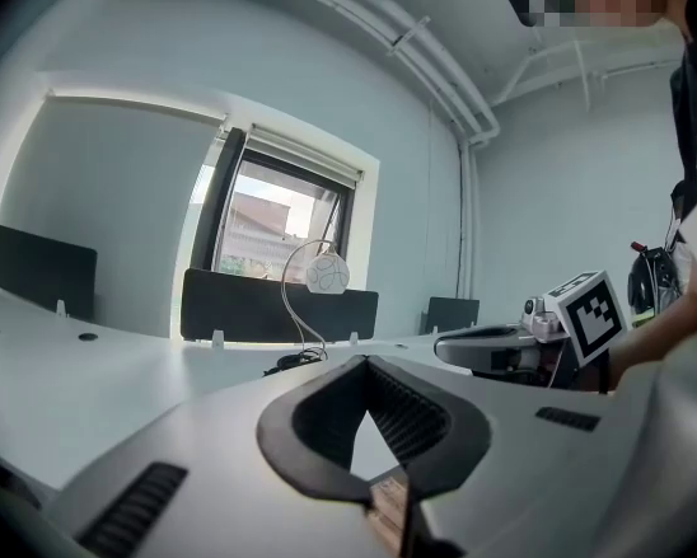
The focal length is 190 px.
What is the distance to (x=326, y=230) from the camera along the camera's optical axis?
3.900 feet

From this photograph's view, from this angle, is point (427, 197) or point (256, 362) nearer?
point (256, 362)

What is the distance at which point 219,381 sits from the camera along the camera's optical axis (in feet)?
1.319

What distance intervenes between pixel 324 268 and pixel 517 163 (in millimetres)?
2035

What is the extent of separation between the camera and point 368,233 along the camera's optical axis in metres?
1.010

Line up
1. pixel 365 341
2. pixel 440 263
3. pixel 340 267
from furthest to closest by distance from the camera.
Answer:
pixel 440 263 > pixel 365 341 > pixel 340 267

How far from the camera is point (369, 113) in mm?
920

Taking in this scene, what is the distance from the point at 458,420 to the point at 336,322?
79.3 centimetres

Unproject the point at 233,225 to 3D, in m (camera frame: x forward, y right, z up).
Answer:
(0.911, -0.607, 0.271)

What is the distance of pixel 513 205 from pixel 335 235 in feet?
5.260

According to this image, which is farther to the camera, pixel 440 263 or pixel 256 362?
pixel 440 263

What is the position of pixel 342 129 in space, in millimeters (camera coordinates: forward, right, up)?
(840, -43, 787)

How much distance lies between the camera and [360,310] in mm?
879

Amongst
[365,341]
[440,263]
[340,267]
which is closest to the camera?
[340,267]

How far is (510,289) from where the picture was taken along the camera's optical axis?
4.341 feet

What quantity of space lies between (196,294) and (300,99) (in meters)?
0.973

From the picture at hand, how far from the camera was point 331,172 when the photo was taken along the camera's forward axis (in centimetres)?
101.6

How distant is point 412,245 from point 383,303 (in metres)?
0.427

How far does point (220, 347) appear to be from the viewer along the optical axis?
58.9 centimetres

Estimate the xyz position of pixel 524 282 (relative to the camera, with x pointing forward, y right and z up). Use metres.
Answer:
(1.224, 1.446, -0.057)

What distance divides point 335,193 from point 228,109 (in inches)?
29.18

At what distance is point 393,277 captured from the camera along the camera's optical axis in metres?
1.110

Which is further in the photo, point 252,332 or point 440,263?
point 440,263
